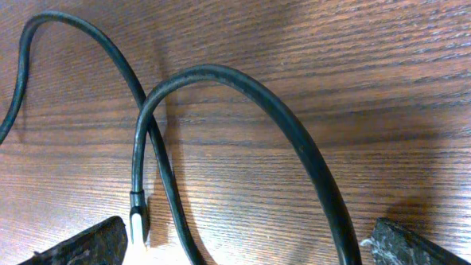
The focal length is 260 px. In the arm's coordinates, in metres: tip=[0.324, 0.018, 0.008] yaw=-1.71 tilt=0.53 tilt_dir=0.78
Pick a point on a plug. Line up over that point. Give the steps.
Plug: at (138, 215)
Spot straight below the gripper: (274, 214)
Error right in the picture: about -0.082 m
Error up in the picture: about -0.014 m
Picture right, in the arm's axes = (cos(yaw), sin(yaw)) = (cos(-1.71), sin(-1.71)) = (-0.139, -0.990)
Picture up, in the arm's axes = (-sin(yaw), cos(yaw)) = (0.990, -0.139)
Move = error right * picture right + error up * picture up = -0.082 * (-0.139, -0.990) + (-0.014) * (0.990, -0.139) = (-0.002, 0.083) m
Target = tip + move = (0.324, 0.018) + (-0.002, 0.083) = (0.322, 0.101) m
Length of the move = sqrt((-0.002)^2 + 0.083^2) = 0.083 m
Lined up before moving (within 0.02 m)? 0.083 >= 0.02, so no
